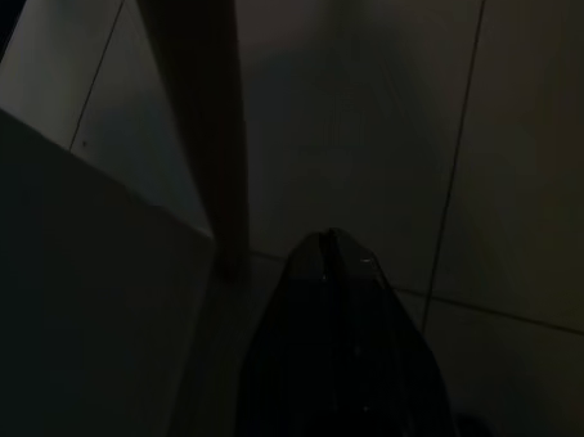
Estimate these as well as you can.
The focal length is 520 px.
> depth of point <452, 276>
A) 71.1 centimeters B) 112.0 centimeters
A
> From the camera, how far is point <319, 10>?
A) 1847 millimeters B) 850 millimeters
B
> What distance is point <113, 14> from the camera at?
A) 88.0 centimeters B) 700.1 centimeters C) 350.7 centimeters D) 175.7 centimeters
A
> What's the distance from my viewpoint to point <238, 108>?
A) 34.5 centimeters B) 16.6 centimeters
A
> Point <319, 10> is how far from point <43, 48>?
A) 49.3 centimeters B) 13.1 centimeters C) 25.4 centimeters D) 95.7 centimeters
A
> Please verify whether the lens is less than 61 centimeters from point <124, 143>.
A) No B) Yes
A
